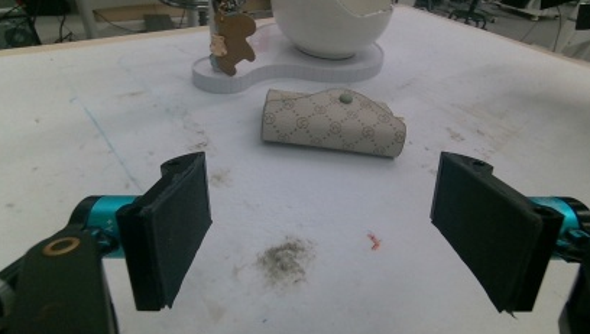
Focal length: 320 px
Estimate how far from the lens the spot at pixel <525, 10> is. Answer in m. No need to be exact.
2.63 m.
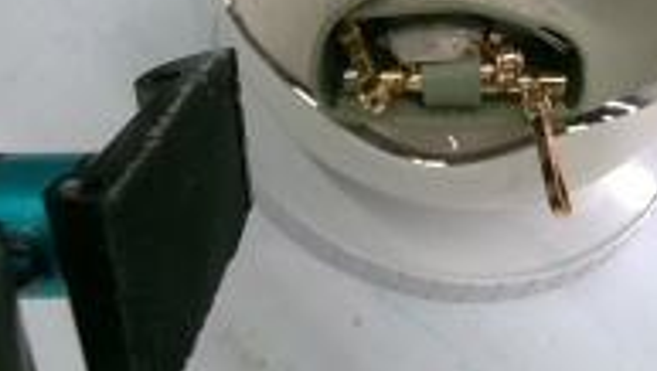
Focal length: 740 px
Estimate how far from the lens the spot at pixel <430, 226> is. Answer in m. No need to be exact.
0.22 m.
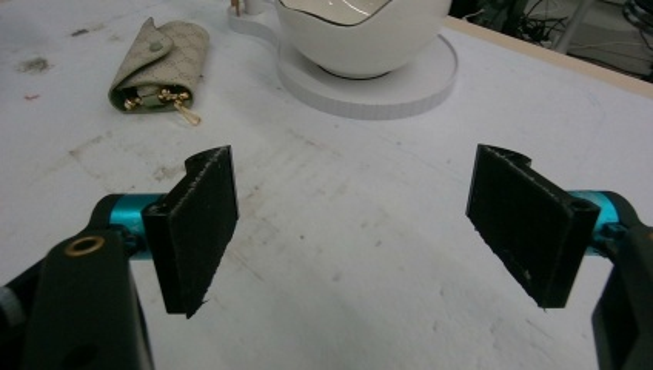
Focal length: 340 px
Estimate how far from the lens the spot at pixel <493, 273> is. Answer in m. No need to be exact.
0.18 m.
